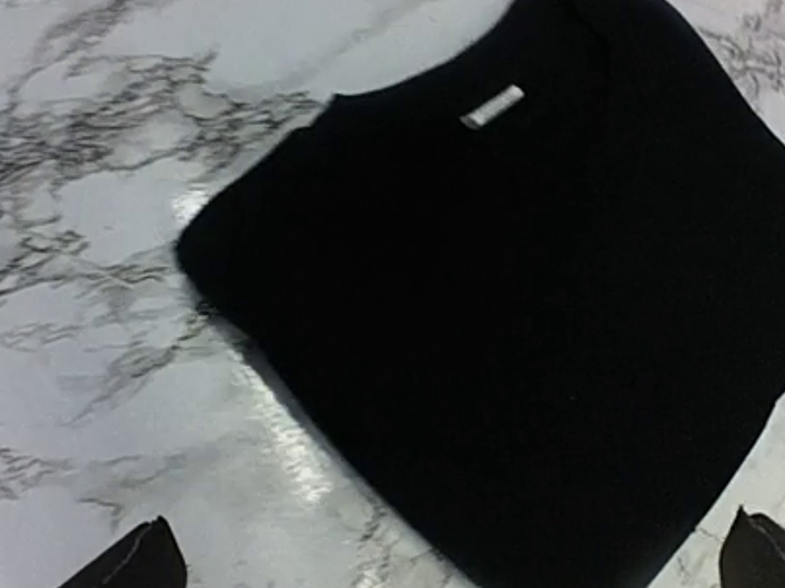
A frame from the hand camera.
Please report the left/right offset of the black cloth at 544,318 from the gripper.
right by 0.041 m
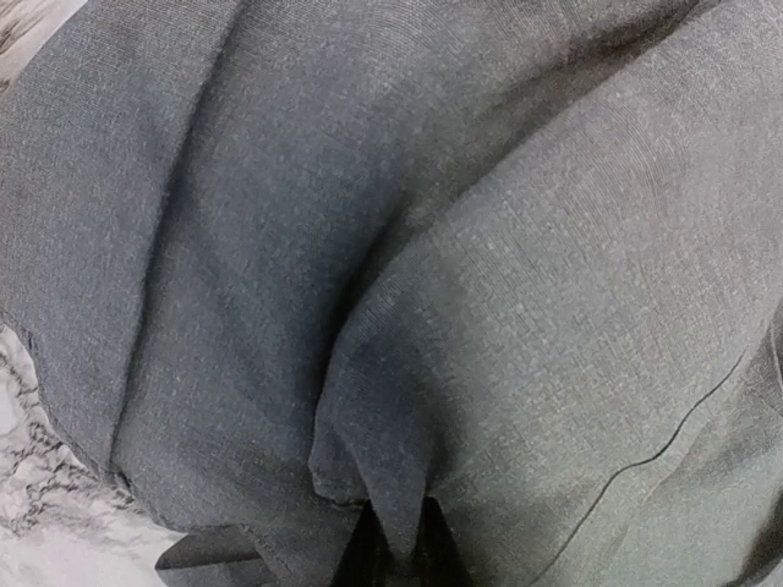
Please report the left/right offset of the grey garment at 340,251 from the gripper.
left by 0.015 m
